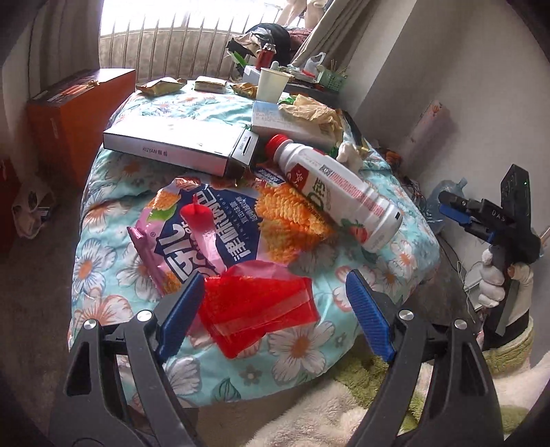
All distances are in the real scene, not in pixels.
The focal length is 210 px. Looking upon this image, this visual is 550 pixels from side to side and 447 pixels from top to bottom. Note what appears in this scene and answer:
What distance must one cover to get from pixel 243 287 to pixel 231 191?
0.115m

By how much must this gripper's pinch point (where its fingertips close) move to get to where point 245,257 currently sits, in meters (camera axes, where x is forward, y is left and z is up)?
(0.066, 0.029, -0.001)

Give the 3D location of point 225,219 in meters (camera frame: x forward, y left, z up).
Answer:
(0.207, 0.051, 0.000)

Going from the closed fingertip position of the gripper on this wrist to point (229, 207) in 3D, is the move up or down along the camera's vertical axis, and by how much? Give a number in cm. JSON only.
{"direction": "up", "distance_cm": 4.6}

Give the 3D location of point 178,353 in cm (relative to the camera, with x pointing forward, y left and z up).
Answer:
(13.2, 7.9, -10.9)

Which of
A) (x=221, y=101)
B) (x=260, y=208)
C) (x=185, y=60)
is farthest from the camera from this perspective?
(x=185, y=60)

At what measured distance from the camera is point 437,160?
1322mm

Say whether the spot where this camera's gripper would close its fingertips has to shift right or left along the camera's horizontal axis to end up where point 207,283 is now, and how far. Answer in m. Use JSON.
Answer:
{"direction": "left", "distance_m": 0.050}

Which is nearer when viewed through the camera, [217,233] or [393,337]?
[393,337]

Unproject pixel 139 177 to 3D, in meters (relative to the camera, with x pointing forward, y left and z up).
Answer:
(0.220, 0.172, 0.051)

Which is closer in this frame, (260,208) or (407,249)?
(260,208)

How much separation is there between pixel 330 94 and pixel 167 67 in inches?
66.55

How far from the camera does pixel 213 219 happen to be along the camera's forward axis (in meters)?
0.202

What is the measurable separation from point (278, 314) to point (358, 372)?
14.4 cm

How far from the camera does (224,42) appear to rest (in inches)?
62.62

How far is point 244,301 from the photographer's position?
142 millimetres

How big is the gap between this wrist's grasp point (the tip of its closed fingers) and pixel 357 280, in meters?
0.051

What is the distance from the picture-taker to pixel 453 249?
4.330 feet

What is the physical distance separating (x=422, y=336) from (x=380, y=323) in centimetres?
2.0

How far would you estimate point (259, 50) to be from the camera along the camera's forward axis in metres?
1.252

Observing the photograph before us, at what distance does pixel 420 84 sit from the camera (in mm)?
1224

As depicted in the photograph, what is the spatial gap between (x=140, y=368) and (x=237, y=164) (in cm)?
21.7

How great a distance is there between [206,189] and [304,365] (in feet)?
0.666

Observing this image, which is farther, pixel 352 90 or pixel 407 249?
pixel 352 90

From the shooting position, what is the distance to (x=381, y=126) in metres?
1.518

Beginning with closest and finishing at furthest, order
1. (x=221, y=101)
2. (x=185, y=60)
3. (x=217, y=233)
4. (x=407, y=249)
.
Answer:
1. (x=217, y=233)
2. (x=407, y=249)
3. (x=221, y=101)
4. (x=185, y=60)

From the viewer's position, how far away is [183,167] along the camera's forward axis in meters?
0.253
